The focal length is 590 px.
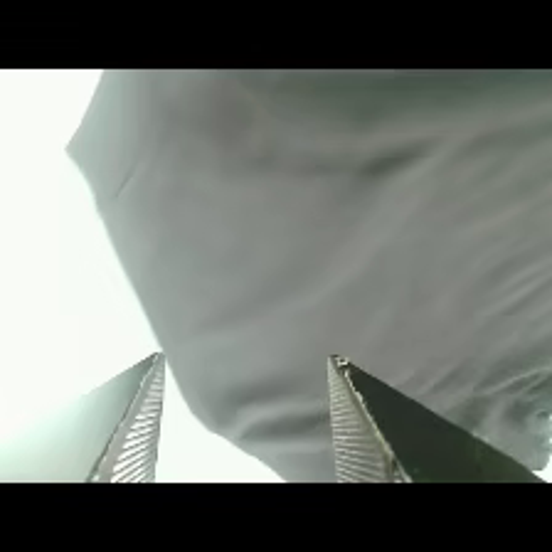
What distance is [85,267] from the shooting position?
0.253 metres

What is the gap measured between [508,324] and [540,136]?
0.381ft

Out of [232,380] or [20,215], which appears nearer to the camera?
[20,215]

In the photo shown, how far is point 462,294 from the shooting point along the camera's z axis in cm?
30.5

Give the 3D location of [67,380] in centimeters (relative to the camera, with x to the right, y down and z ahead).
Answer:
(-9.5, 4.8, 29.5)

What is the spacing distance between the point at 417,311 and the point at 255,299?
8.8 centimetres

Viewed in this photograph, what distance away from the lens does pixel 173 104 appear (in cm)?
21.4

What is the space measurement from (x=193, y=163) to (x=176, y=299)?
0.230ft

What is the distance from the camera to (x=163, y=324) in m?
0.282

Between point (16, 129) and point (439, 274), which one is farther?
point (439, 274)

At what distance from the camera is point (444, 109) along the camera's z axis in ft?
0.766

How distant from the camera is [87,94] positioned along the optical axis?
20.6 cm

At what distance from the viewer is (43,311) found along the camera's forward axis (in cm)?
26.5

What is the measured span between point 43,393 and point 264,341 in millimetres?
115

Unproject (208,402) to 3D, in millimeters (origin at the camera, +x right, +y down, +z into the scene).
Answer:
(-27, 65, 326)

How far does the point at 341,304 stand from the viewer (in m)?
0.295

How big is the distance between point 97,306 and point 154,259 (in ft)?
0.120

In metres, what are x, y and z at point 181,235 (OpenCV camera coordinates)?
(-0.032, -0.021, 0.251)

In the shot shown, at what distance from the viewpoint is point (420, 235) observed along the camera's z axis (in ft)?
0.899

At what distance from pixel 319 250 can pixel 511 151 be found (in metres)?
0.092
